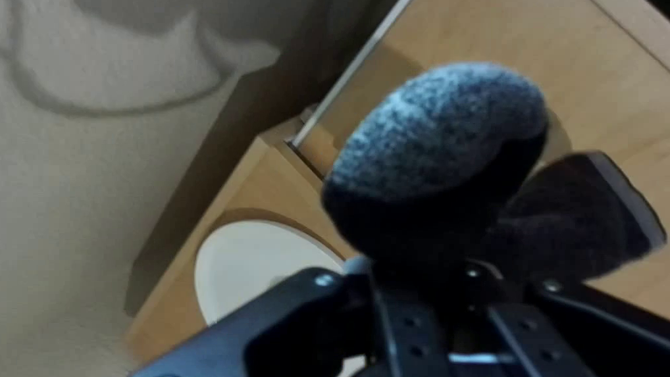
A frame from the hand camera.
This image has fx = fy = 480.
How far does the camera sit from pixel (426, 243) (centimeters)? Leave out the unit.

12.8

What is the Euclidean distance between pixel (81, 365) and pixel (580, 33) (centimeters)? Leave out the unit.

93.2

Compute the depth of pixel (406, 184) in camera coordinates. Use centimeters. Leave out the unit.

11.7

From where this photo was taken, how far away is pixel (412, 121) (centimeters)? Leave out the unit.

11.2

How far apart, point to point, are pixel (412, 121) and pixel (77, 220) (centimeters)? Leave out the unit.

66.2

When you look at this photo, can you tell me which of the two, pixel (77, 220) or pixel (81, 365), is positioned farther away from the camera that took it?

pixel (81, 365)

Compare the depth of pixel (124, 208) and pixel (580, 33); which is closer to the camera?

pixel (580, 33)

